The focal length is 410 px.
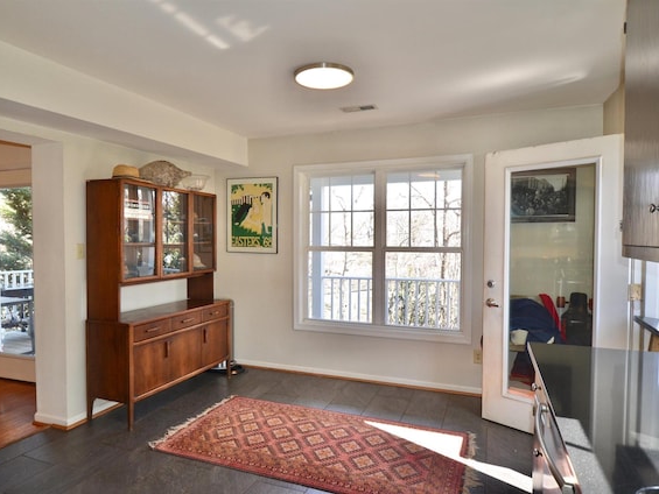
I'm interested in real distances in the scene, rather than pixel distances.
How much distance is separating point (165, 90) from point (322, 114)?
1244mm

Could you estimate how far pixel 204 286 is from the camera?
14.0ft

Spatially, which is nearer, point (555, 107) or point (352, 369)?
point (555, 107)

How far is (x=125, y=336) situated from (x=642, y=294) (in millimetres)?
3438

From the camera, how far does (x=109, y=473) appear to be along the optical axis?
2419mm

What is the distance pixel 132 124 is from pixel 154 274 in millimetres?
1185

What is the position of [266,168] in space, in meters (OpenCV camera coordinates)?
(-0.66, -0.82, 4.31)

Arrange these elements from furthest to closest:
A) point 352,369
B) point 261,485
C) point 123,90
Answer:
point 352,369, point 123,90, point 261,485

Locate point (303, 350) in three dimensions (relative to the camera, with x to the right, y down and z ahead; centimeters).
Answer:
(-26, 105, 422)

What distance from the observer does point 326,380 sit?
4012mm

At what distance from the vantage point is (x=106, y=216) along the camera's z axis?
3033 millimetres

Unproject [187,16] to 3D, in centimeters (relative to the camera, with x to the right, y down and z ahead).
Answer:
(-66, -107, 191)

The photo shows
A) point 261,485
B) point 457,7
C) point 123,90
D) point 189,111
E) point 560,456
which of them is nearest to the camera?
point 560,456

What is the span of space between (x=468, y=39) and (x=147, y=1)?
156 centimetres

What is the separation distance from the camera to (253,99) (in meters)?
3.07

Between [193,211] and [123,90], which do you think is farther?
[193,211]

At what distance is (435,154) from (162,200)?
2.39 meters

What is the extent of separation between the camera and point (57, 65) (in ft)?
7.93

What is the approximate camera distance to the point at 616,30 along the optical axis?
208 cm

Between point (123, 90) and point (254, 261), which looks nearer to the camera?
point (123, 90)

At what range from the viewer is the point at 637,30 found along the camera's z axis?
1381mm

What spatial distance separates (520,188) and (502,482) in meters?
1.96

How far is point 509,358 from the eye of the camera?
3.11 meters
